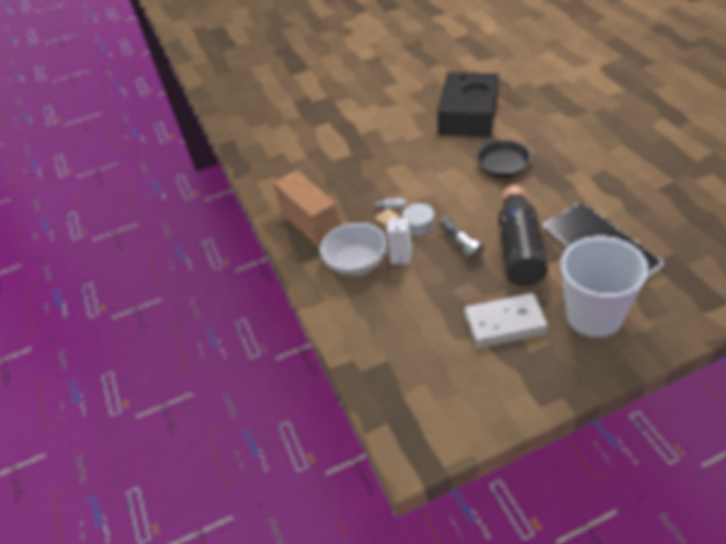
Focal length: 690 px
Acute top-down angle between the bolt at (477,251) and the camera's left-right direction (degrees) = 60
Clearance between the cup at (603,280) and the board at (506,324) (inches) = 1.1
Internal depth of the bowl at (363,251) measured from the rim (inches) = 1.0
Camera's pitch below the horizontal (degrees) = 45
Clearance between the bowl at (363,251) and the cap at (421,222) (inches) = 1.6
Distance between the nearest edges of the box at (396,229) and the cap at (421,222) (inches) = 1.2
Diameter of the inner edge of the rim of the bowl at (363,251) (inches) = 3.0
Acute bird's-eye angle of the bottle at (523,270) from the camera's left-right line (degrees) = 88
